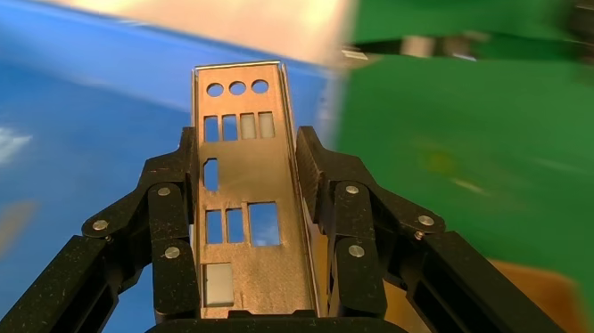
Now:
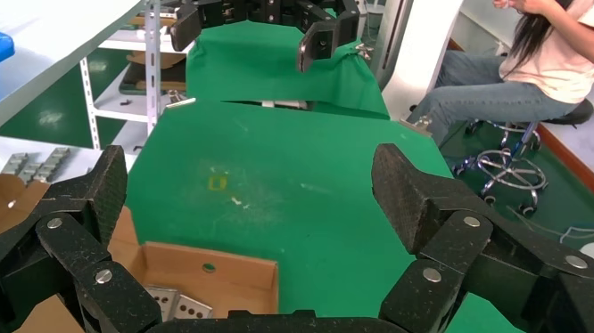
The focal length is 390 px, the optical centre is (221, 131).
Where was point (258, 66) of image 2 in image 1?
[416, 0]
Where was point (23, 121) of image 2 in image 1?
hidden
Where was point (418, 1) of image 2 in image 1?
out of view
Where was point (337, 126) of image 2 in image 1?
[569, 83]
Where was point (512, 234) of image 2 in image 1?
on the gripper
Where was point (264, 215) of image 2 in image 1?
[505, 202]
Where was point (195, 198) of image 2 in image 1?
[416, 181]
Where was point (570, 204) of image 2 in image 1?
out of view
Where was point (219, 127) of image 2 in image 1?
[417, 92]
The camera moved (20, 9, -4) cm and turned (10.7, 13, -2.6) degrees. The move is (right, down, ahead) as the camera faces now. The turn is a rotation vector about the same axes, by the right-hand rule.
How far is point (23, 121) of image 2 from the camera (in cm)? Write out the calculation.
In image 1: hidden, so can't triangulate
Estimated depth ≈ 215.2 cm
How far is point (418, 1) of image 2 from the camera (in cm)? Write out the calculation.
In image 1: out of view, so can't triangulate
Estimated depth ≈ 166.9 cm
